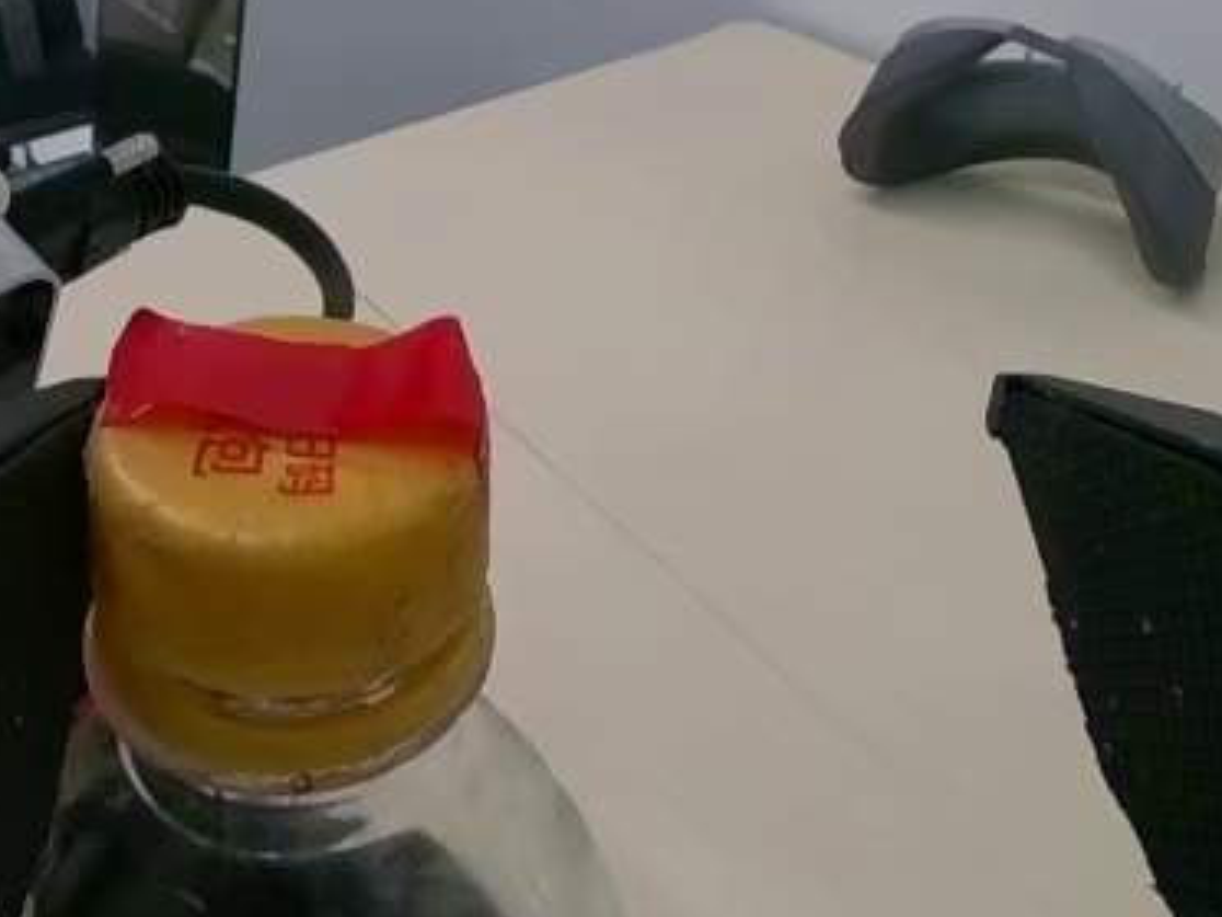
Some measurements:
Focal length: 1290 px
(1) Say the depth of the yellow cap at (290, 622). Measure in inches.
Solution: 3.5
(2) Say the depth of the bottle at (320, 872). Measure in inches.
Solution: 4.1
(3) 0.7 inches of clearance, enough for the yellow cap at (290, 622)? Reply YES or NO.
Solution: NO
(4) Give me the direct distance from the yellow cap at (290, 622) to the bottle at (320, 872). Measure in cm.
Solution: 3.0
